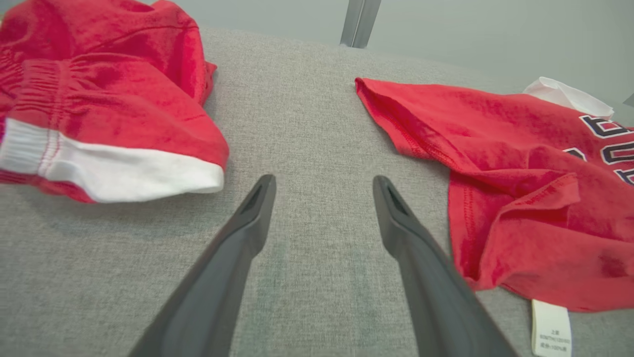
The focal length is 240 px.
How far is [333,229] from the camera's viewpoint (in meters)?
0.162

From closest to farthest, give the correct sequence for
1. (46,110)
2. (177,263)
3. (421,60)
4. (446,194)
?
(46,110), (177,263), (446,194), (421,60)

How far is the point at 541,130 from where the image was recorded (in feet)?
0.817

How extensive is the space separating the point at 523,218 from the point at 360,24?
59.9cm

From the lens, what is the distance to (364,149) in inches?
8.17

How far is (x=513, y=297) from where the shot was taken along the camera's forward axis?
0.154 metres

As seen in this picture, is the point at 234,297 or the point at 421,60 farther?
the point at 421,60

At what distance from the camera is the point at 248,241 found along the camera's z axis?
76 mm

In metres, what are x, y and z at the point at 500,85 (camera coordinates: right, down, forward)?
(0.273, -0.127, 0.349)

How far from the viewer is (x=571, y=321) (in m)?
0.151

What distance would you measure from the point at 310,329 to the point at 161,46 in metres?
0.205

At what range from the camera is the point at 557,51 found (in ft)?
2.097

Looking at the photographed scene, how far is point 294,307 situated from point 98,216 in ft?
0.434

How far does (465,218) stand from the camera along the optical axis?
0.176m

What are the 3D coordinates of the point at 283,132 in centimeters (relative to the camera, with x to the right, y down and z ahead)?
(-2.8, -3.3, 20.5)

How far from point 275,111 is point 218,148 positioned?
90 millimetres

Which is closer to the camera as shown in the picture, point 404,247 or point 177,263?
point 404,247

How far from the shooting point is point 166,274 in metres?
0.133

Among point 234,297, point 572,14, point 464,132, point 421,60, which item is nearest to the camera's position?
point 234,297

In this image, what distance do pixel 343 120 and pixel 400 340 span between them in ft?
0.563

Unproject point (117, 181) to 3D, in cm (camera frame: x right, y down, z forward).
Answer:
(-9.4, 0.5, 11.1)

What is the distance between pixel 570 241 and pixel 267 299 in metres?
0.202

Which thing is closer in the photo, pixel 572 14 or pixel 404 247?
pixel 404 247
